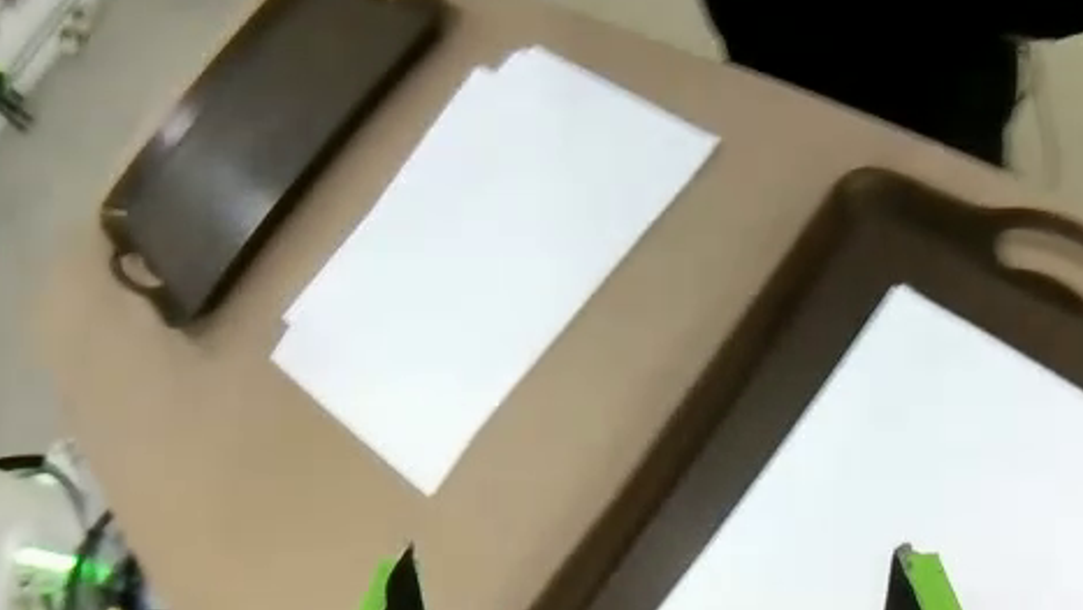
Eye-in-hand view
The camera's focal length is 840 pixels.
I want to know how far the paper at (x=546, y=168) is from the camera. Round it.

around 61 cm

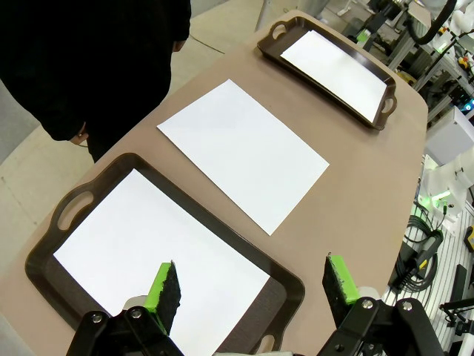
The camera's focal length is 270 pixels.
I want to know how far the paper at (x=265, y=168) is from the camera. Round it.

around 51 cm

